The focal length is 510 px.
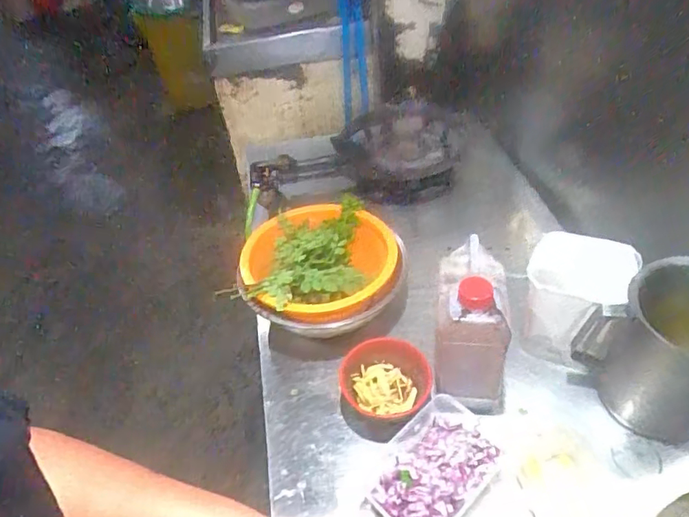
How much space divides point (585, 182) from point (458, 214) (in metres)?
0.308

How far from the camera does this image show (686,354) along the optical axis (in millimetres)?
591

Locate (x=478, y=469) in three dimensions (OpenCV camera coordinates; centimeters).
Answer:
(16.2, 25.5, 61.4)

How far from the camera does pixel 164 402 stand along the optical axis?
4.913 ft

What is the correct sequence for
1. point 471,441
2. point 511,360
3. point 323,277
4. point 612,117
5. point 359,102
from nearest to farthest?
point 471,441 < point 511,360 < point 323,277 < point 612,117 < point 359,102

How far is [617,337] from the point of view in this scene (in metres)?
0.658

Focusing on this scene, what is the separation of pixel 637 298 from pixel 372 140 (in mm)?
670

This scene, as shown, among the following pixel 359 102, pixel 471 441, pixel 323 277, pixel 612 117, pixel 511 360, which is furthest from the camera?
pixel 359 102

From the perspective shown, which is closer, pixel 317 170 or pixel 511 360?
pixel 511 360

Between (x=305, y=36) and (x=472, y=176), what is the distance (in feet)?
2.042

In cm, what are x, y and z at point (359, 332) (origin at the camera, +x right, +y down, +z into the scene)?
(2.4, 12.1, 83.1)

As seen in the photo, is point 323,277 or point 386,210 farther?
point 386,210

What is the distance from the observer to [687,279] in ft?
1.959

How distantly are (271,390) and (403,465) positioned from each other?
0.233 meters

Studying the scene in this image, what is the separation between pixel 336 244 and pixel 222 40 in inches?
35.81

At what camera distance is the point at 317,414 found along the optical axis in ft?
2.455

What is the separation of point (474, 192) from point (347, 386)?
575mm

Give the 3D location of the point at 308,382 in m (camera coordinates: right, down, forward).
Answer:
(-0.056, 0.191, 0.785)

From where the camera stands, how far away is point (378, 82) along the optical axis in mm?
1597

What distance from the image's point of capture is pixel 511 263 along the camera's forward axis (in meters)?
0.948

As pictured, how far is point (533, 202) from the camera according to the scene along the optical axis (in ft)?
3.621

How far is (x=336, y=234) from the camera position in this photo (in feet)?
3.030
